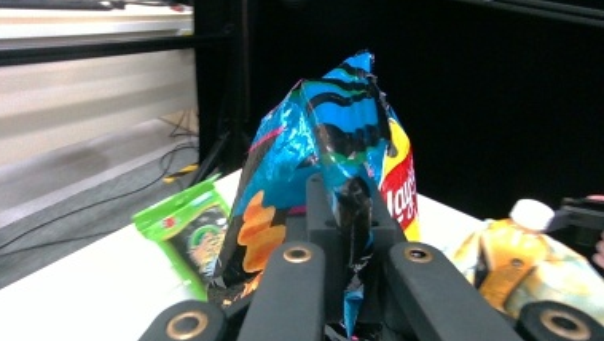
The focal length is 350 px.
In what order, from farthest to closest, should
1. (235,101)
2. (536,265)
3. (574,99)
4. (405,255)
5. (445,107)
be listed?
(235,101), (445,107), (574,99), (536,265), (405,255)

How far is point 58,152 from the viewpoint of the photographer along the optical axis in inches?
70.60

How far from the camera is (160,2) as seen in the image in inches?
71.50

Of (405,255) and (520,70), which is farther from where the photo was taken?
(520,70)

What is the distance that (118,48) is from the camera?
1.043m

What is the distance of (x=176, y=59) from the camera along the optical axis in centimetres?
176.7

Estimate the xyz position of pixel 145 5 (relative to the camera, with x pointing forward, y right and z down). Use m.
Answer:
(1.675, -0.752, -0.794)

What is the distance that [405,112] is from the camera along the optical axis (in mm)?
1350

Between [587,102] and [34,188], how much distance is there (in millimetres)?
2133

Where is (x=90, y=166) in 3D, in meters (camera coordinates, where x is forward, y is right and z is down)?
(1.744, -1.069, -0.020)

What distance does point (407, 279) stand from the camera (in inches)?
2.52

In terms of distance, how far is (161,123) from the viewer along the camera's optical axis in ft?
7.390

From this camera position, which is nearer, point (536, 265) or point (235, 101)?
point (536, 265)

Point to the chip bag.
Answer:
(324, 136)

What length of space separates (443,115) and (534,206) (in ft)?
3.321

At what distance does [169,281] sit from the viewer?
0.397m

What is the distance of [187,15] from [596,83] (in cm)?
166.2

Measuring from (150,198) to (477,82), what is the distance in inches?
56.88
